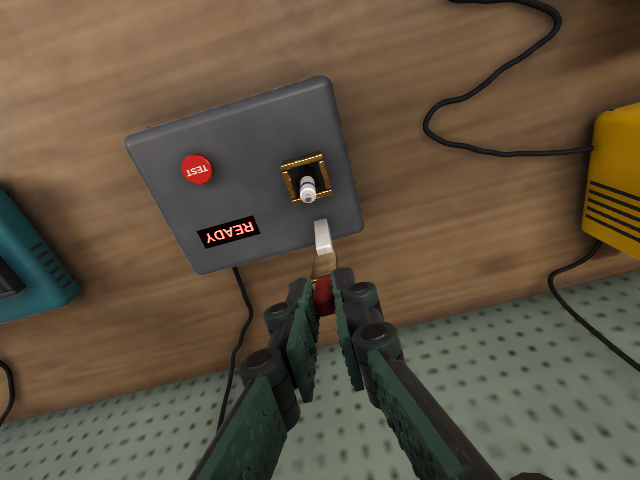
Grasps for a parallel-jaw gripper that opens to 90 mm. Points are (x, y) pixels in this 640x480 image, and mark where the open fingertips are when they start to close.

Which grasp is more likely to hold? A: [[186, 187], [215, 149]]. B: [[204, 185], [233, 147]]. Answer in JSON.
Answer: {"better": "A", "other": "slips"}

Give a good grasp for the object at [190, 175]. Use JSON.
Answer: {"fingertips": [[179, 146], [218, 188]]}

